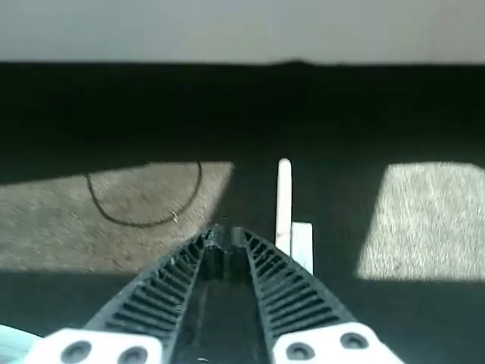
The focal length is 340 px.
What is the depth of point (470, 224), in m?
0.302
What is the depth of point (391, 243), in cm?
29.4
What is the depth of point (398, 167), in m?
0.332
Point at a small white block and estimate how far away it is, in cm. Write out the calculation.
Position in the image: (301, 241)
Endpoints: (291, 248), (312, 248)
Size in the image = 312 − 291 = 21 px
Real size ≈ 1.8 cm
Distance = focal length × real size / size in the image = 340 × 1.8 / 21 = 29.1 cm
